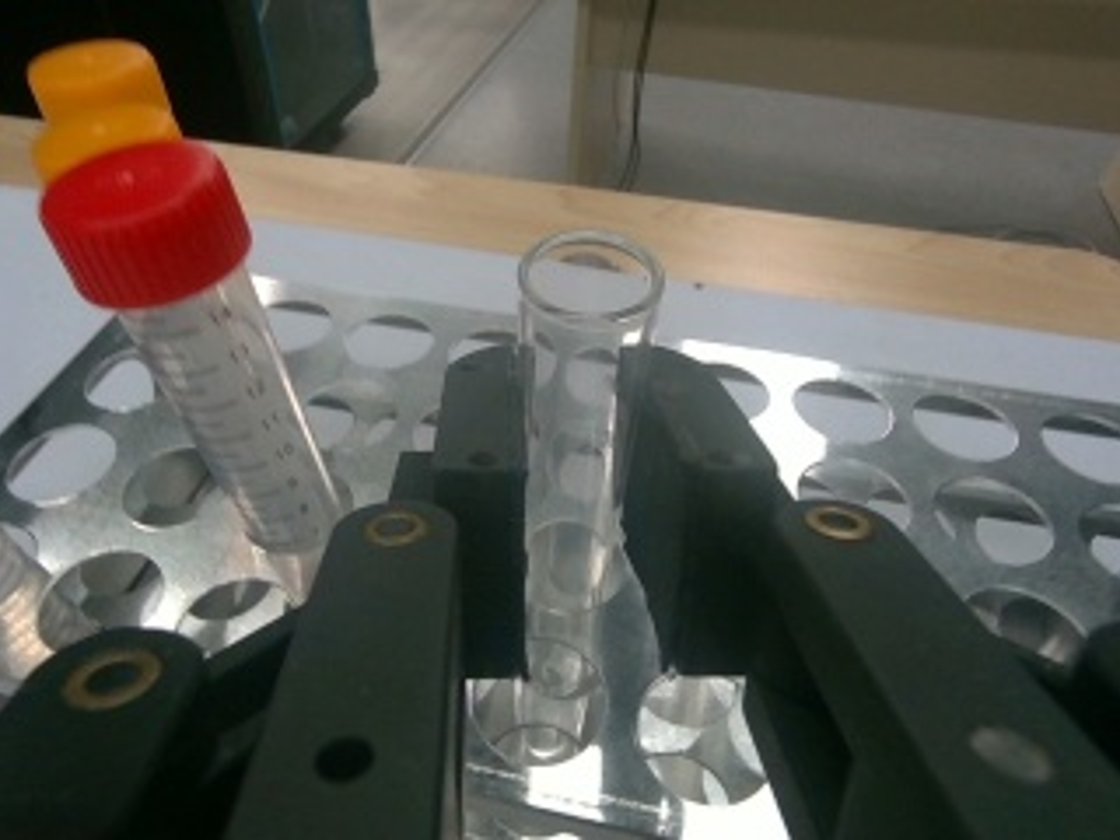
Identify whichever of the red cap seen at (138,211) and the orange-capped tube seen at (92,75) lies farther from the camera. orange-capped tube
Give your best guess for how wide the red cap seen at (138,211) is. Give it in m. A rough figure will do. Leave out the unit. 0.02
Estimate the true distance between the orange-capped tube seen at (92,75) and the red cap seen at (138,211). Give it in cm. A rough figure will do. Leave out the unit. 7
